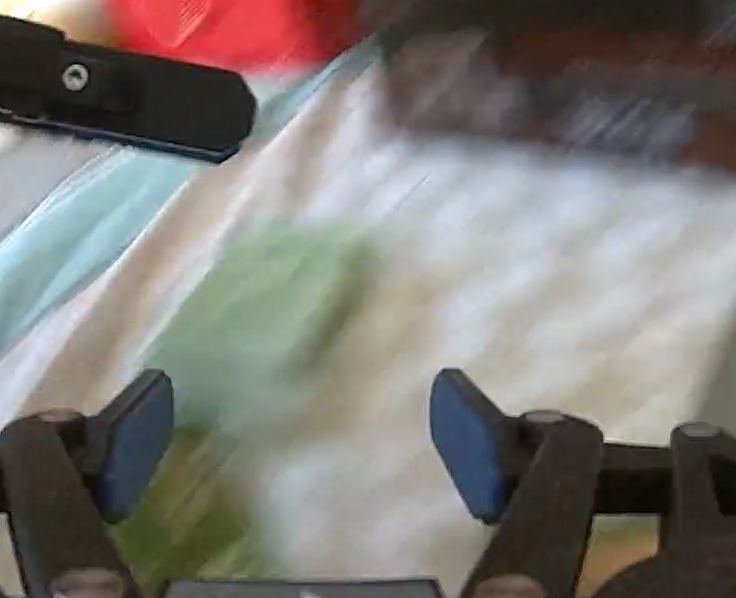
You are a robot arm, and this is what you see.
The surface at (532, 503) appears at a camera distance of seventy-eight millimetres.
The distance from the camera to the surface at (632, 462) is ninety-one millimetres.
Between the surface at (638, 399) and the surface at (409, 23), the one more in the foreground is the surface at (638, 399).
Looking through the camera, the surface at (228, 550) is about one hundred seventy-five millimetres away.
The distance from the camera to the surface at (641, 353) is one hundred ninety millimetres.
